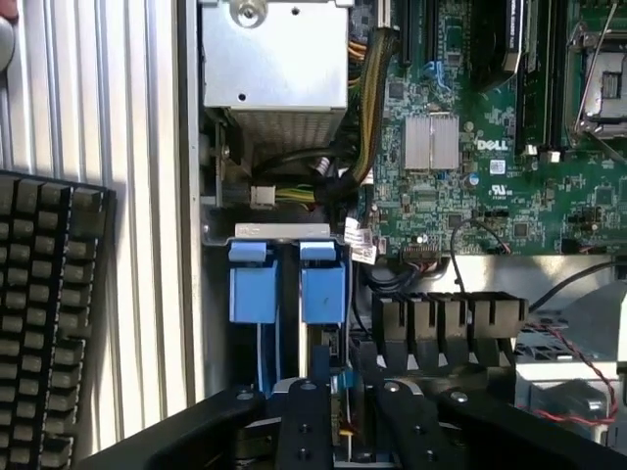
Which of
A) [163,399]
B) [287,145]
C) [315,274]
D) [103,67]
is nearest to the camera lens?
[315,274]

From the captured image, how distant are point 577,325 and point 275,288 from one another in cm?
25.1

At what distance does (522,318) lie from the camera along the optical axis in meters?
0.256

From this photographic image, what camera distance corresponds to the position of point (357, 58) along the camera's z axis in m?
0.277

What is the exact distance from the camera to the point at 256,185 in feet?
0.776

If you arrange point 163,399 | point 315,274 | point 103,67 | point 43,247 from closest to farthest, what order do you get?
point 315,274
point 43,247
point 103,67
point 163,399

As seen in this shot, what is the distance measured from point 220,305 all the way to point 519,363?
0.200 m

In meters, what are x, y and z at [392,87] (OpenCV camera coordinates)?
(0.065, -0.124, 0.314)

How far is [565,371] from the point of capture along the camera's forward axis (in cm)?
25.5

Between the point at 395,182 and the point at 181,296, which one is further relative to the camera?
the point at 181,296

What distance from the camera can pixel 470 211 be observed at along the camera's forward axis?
32.5 cm

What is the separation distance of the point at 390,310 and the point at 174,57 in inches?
10.79

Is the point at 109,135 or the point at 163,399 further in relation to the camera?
the point at 163,399

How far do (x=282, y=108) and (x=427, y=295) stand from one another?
17.2 cm

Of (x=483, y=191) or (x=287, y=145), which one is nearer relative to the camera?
(x=287, y=145)

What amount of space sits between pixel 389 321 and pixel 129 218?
0.236 meters

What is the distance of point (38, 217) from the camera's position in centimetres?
29.4

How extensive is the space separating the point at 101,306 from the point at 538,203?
387 millimetres

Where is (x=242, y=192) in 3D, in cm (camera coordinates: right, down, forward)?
(-3.6, -2.4, 19.5)

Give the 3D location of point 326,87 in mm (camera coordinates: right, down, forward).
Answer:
(6, -67, 168)

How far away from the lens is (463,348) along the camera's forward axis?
0.253 m

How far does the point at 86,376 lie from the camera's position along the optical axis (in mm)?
325

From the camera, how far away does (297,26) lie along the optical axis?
165mm
